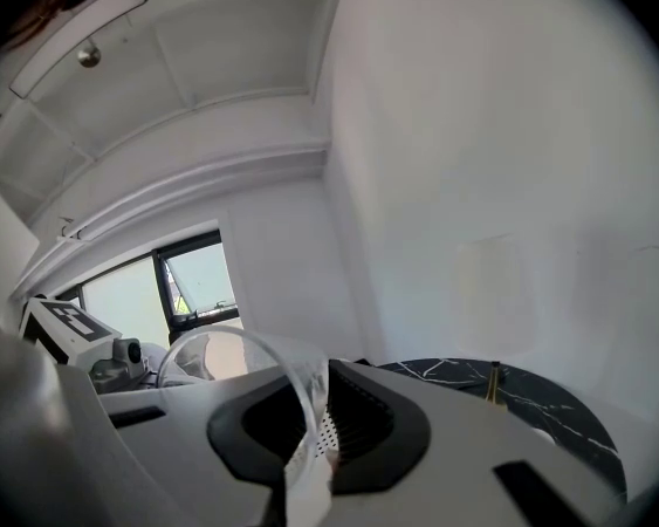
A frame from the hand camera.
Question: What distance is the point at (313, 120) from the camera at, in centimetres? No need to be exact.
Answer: 137 cm

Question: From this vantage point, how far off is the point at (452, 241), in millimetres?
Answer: 506 mm

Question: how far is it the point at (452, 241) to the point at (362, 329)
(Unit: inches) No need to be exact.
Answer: 49 in

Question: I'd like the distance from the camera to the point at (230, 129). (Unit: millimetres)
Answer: 1378 mm

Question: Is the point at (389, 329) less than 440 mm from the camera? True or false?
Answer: false

